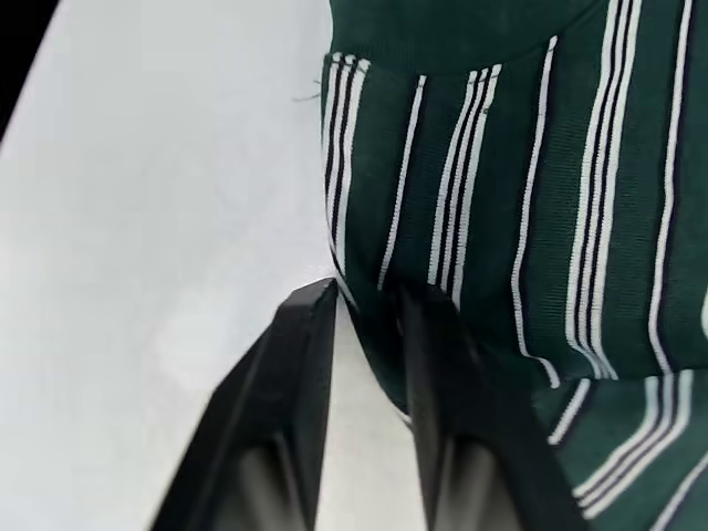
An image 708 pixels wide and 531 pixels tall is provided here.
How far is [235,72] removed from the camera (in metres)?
0.104

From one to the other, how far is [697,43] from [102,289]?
186 mm

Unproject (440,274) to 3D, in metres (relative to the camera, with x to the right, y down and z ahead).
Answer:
(0.023, -0.002, 0.094)

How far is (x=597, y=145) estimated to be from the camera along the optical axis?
0.088m

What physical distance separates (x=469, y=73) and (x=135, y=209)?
11.2cm

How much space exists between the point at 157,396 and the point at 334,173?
0.093 metres

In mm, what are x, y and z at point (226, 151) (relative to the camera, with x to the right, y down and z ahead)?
(-41, -41, 106)

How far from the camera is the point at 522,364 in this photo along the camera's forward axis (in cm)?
9.0

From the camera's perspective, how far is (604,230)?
8.7cm

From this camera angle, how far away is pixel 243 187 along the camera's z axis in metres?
0.105

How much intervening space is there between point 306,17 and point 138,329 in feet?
0.363

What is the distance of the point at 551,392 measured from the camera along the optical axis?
8.8cm

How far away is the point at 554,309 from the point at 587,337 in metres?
0.011

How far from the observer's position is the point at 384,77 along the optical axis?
0.095 metres

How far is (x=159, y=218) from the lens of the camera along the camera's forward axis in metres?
0.111

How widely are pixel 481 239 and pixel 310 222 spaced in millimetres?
49

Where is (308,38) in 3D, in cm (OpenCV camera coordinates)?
(-1.4, -7.1, 9.8)

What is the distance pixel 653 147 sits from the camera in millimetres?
86
